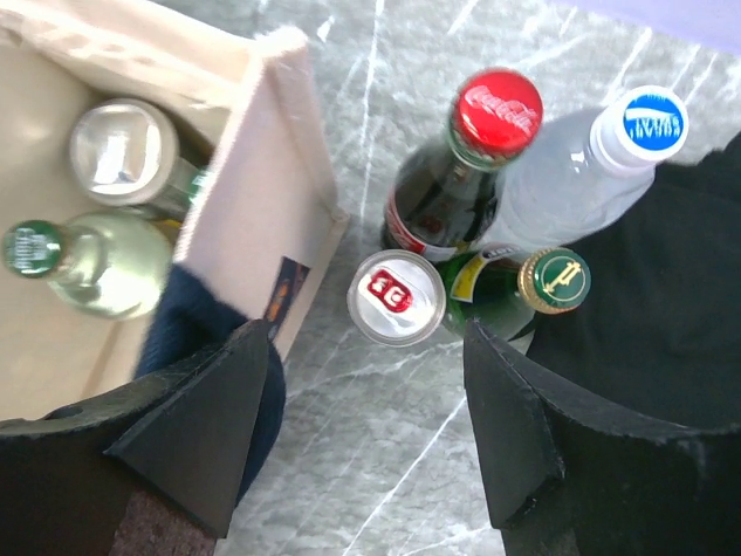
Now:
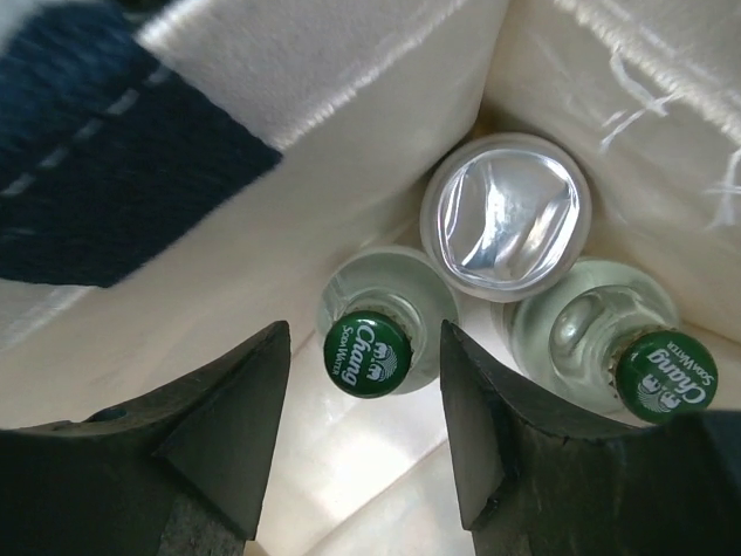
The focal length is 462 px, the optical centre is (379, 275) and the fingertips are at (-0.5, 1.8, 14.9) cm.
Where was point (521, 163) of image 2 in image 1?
[111, 114]
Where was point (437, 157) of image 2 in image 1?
[66, 130]
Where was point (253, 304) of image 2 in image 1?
out of view
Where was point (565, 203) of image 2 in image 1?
[145, 126]
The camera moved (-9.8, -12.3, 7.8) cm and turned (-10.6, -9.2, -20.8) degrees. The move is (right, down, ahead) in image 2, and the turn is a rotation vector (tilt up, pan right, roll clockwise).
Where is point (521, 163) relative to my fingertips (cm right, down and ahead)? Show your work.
Same point in image 1: (111, 114)
Lens distortion: small
With the camera's turn undone = (111, 114) rotated by (10.6, 9.2, 20.8) degrees = (270, -51)
Parallax in x = 270 − 521 = -251 px
Pixels from centre = 270 − 379 = -109 px
Depth = (focal length × move right − pixels from centre × move ahead) ÷ parallax = (462 × (-9.8) − (-109) × 7.8) ÷ (-251) = (-4527.6 − (-850.2)) ÷ (-251) = -3677.4 ÷ (-251) = 14.7 cm
Right of the camera = (x − centre x) × depth ÷ focal length = (521 − 379) × 14.7 ÷ 462 = 4.5 cm
Down from the camera = (y − centre y) × depth ÷ focal length = (163 − 275) × 14.7 ÷ 462 = -3.6 cm
From the fingertips = (right, down, depth) − fingertips = (4.5, -3.6, 14.7) − (-0.5, 1.8, 14.9) = (5.0, -5.4, -0.2) cm
Would closing now pinch that exact spot? no
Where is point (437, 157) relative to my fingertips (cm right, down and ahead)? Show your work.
Same point in image 1: (66, 130)
Lens distortion: small
With the camera's turn undone = (66, 130) rotated by (10.6, 9.2, 20.8) degrees = (224, -46)
Parallax in x = 224 − 437 = -213 px
Pixels from centre = 224 − 379 = -155 px
Depth = (focal length × move right − pixels from centre × move ahead) ÷ parallax = (462 × (-9.8) − (-155) × 7.8) ÷ (-213) = (-4527.6 − (-1209)) ÷ (-213) = -3318.6 ÷ (-213) = 15.6 cm
Right of the camera = (x − centre x) × depth ÷ focal length = (437 − 379) × 15.6 ÷ 462 = 2.0 cm
Down from the camera = (y − centre y) × depth ÷ focal length = (157 − 275) × 15.6 ÷ 462 = -4.0 cm
From the fingertips = (right, down, depth) − fingertips = (2.0, -4.0, 15.6) − (-0.5, 1.8, 14.9) = (2.5, -5.8, 0.7) cm
Would closing now pinch that exact spot? no
